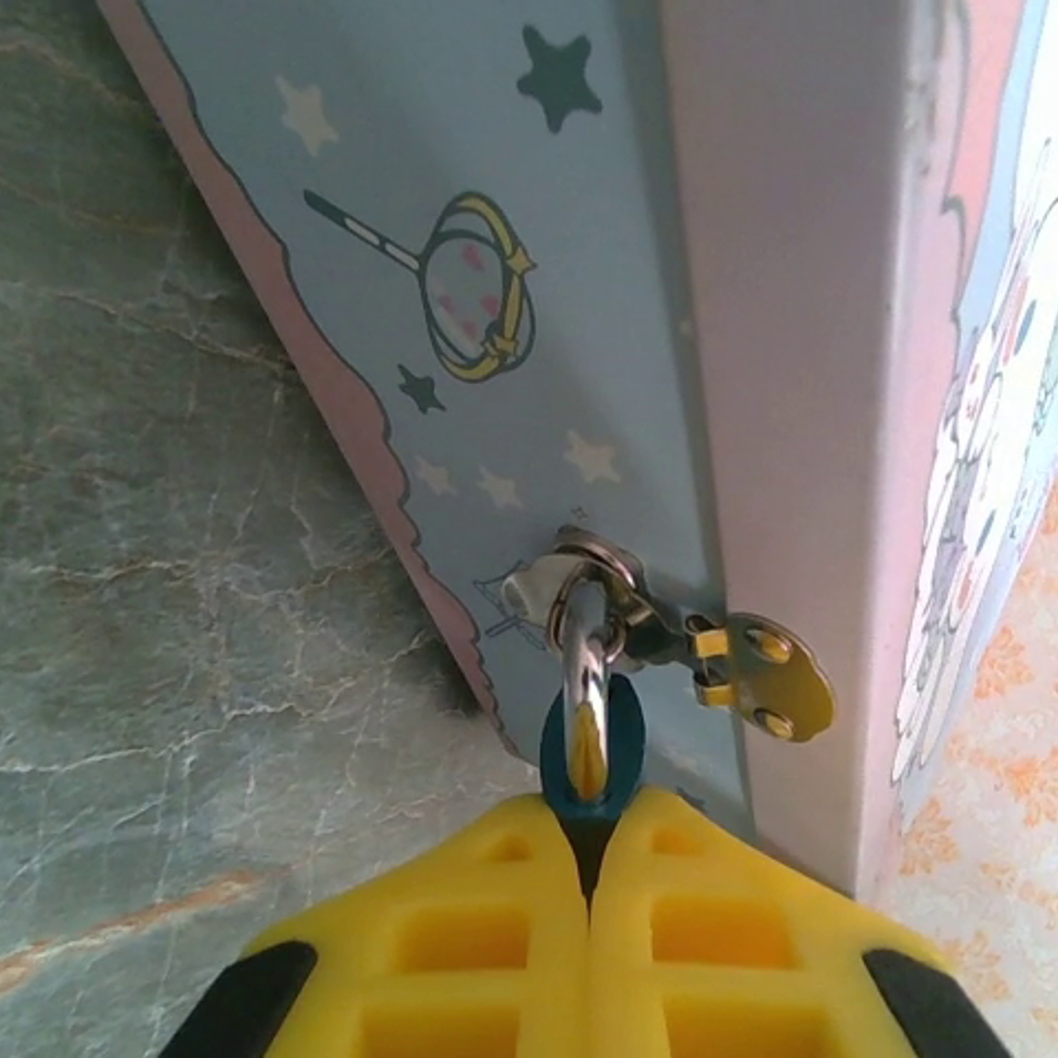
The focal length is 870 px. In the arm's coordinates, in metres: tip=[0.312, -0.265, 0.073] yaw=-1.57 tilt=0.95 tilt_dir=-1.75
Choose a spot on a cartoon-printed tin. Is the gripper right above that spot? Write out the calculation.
Cartoon-printed tin: at (715, 292)
Going straight down, the gripper lands at: (242, 636)
Error right in the picture ≈ 0.008 m
Error up in the picture ≈ 0.061 m
Picture right, in the arm's axes = (cos(yaw), sin(yaw)) = (cos(-1.57), sin(-1.57)) = (0.001, -1.000)
Picture up, in the arm's axes = (-sin(yaw), cos(yaw)) = (1.000, 0.001)
Move = error right × picture right + error up × picture up = 0.008 × (0.001, -1.000) + 0.061 × (1.000, 0.001) = (0.061, -0.008) m
Goal = tip + move = (0.312, -0.265) + (0.061, -0.008) = (0.373, -0.273) m
Distance to move = √(0.061² + (-0.008)²) = 0.062 m
Lined up (within 0.02 m)? 0.062 ≥ 0.02, so no
